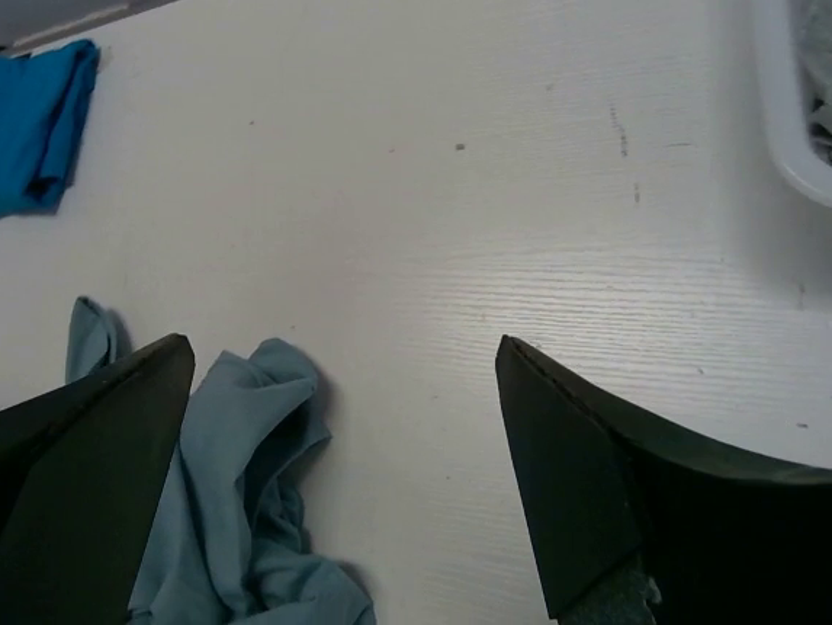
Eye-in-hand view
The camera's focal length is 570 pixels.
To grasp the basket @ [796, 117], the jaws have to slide right.
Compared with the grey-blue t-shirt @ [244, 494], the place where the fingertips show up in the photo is higher.
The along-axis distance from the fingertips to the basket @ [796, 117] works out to 12 centimetres.
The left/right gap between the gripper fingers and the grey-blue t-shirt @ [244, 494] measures 8 centimetres left.
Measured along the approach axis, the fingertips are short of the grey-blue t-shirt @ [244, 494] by 5 centimetres.
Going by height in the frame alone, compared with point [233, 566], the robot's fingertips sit higher.
